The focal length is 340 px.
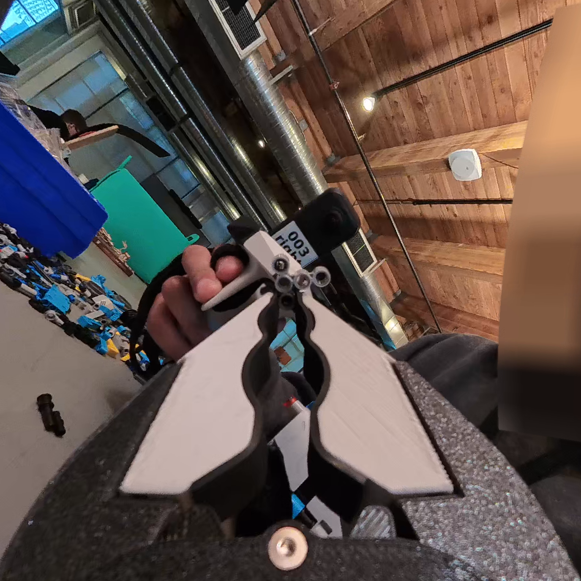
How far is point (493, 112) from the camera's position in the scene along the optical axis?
2824 mm

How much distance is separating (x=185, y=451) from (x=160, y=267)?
4.979 feet

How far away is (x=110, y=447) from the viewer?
68 mm

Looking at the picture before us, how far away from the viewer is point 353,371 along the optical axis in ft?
0.294

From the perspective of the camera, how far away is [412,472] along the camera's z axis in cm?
6.3

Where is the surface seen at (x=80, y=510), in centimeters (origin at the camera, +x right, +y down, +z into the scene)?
(-3.7, 3.9, 5.6)

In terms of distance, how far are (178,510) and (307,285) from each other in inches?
4.13

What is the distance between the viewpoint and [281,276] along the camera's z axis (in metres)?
0.150

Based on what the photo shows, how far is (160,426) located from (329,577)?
4.6 centimetres

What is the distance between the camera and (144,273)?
4.789 ft

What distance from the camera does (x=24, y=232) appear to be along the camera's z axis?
44.3 cm

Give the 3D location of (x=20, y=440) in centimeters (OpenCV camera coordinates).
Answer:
(-13.3, 7.5, 16.2)

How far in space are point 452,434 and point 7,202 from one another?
0.537m

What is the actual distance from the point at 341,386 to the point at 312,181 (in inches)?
163.42

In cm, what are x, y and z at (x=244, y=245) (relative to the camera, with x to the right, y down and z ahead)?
(-2.7, -2.5, 20.4)

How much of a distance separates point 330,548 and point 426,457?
0.095 ft

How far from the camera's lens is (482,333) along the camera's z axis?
4.207 meters

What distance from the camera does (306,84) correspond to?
410.5 centimetres
